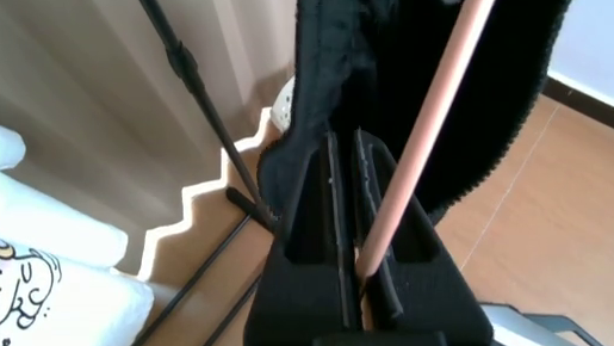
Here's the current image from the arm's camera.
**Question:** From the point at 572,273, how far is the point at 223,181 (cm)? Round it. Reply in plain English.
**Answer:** The real-world distance between the point at 572,273 and the point at 223,181 is approximately 114 cm.

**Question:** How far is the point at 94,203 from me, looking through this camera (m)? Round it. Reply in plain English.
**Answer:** The point at 94,203 is at a depth of 0.97 m.

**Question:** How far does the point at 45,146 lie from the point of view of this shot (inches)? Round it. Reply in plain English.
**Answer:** Looking through the camera, the point at 45,146 is about 29 in away.

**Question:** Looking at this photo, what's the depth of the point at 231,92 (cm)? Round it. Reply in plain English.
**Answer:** Looking through the camera, the point at 231,92 is about 116 cm away.

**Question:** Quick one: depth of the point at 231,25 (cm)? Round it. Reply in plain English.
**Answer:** The z-distance from the camera to the point at 231,25 is 100 cm.

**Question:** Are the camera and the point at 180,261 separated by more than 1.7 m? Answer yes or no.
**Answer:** no

